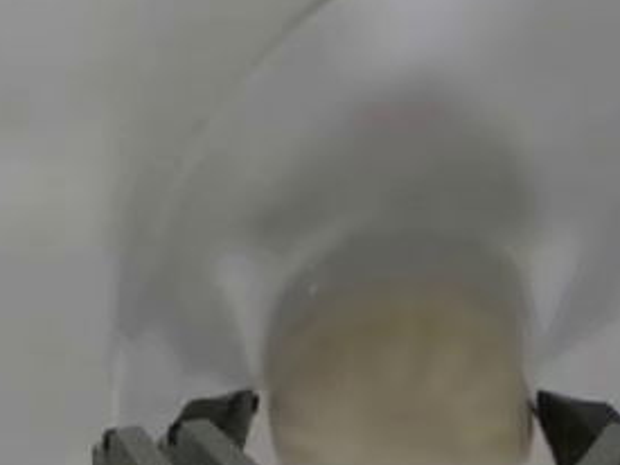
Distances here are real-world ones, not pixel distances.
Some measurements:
How much is the distance from the spot at pixel (596,163) to the spot at pixel (48,150)?

I'd say 18.3 centimetres.

Is the spot at pixel (564,240) out past 10 centimetres from the camera? Answer yes or no.

Yes

Depth estimate for the spot at pixel (294,369), please.

24.9 centimetres from the camera.

